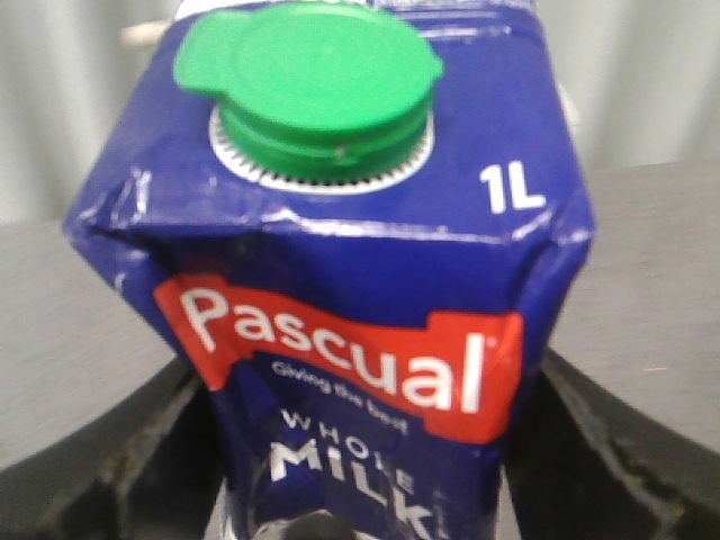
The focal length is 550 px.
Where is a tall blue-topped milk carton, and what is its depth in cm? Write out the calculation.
Location: (336, 282)
Opposite edges: (96, 270), (578, 270)
Size in pixels = 578 - 96 = 482 px
Physical size: about 5.7 cm
Distance = focal length * physical size / size in pixels = 550 * 5.7 / 482 = 6.5 cm
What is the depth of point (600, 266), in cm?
43.5
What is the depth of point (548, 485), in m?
0.091
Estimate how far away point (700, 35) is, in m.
0.545
